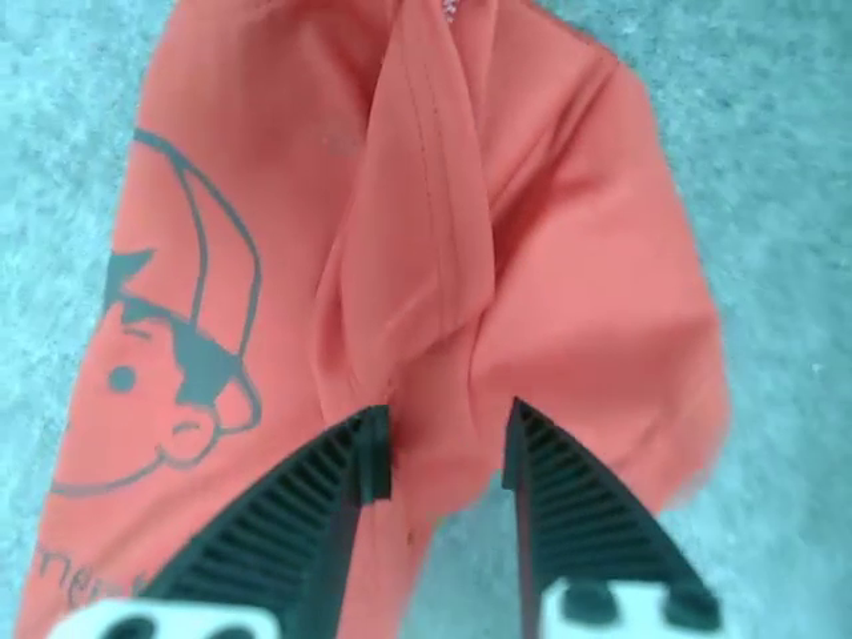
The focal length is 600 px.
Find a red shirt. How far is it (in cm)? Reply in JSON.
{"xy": [573, 268], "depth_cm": 17.3}
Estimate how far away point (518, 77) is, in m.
0.173
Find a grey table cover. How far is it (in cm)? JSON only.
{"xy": [772, 160], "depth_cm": 18.9}
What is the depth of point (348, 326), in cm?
18.0
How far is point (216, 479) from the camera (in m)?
0.216
